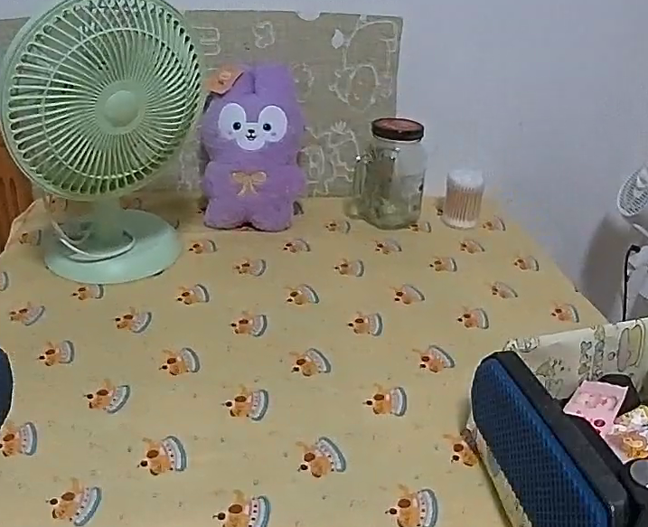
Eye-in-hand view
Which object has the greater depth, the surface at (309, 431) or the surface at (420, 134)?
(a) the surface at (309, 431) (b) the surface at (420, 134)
b
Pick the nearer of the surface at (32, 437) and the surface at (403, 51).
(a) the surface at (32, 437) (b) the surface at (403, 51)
a
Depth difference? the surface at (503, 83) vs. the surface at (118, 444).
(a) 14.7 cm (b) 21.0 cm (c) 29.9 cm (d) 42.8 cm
d
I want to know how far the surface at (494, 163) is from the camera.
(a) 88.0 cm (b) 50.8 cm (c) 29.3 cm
a
